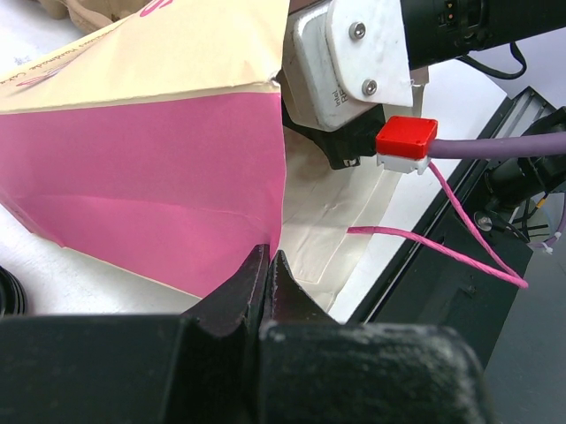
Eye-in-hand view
**Question:** To grab the paper bag at 142,150, do I steer left or right? Format: JSON
**Answer:** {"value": "left"}

**Question:** From the camera, how far is the paper bag at 142,150? Answer in cm. Format: JSON
**Answer:** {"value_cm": 14.0}

